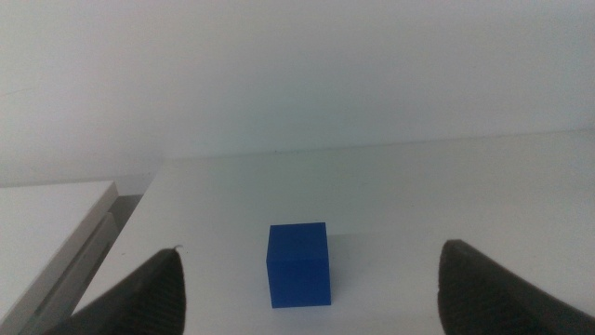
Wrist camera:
What is the distance that the fingertips are from the blue cube in millimeters?
223 millimeters
